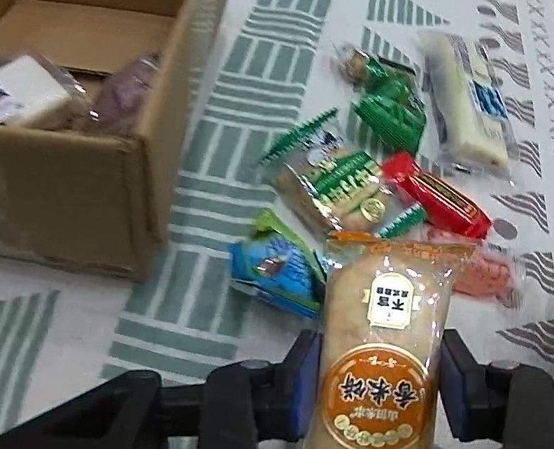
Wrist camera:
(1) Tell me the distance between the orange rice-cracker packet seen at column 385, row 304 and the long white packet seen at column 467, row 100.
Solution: ~8.7 inches.
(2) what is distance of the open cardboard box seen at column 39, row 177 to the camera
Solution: ~6.2 inches.
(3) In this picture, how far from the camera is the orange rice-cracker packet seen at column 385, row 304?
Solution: ~5.1 inches.
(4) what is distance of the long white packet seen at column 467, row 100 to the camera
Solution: ~12.0 inches.
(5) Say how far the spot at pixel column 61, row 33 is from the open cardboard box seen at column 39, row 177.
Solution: ~7.2 inches.
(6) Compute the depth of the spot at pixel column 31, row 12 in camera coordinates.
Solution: ~11.8 inches.
